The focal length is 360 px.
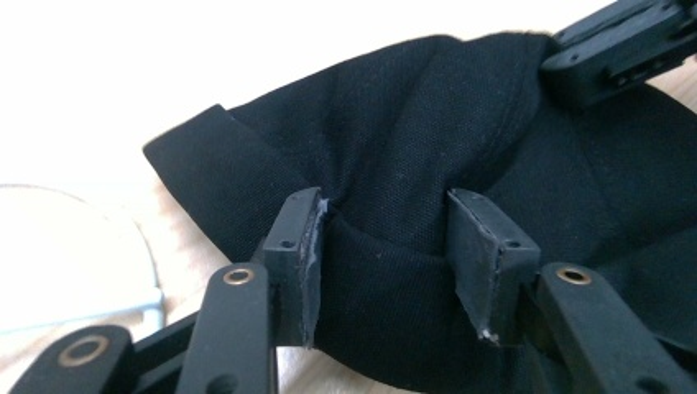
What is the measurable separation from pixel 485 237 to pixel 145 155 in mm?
109

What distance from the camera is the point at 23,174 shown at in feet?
0.461

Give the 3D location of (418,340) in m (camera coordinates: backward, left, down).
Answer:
(-0.092, -0.018, 0.037)

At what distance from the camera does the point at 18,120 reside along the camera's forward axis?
0.157m

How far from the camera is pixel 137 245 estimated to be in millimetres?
125

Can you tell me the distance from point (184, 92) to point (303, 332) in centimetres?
14.2

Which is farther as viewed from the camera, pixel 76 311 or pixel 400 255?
pixel 76 311

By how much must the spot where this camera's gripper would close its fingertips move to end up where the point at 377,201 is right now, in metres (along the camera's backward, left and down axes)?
(0.007, 0.001, -0.006)

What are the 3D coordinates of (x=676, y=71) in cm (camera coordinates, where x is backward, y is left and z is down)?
(-19.9, -18.3, -7.1)

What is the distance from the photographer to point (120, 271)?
0.124 metres

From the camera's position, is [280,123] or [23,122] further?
[23,122]

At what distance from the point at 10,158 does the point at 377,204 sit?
0.155 metres

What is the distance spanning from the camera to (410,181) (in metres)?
0.106

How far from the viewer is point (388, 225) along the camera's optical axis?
0.101m

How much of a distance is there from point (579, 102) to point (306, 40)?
0.138m

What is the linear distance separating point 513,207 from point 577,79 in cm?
4.7

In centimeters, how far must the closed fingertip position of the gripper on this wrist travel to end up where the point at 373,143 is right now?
2.6

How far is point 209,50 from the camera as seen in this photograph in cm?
18.9

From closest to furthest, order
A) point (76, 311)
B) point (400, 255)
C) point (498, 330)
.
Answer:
point (498, 330) < point (400, 255) < point (76, 311)

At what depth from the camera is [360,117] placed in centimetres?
12.1

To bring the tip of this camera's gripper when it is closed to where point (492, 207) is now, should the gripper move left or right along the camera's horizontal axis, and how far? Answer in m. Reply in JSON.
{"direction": "right", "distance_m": 0.026}

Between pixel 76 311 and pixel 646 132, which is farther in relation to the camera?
pixel 646 132

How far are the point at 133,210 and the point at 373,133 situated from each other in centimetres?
9.7

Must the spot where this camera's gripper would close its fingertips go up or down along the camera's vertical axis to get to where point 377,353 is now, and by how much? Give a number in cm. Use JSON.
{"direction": "down", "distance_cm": 3.3}

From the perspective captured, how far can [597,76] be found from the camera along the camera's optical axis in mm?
115

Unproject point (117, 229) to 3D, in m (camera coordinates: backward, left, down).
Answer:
(-0.132, 0.086, 0.012)

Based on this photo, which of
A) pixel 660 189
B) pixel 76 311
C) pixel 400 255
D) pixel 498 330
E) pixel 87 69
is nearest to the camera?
pixel 498 330
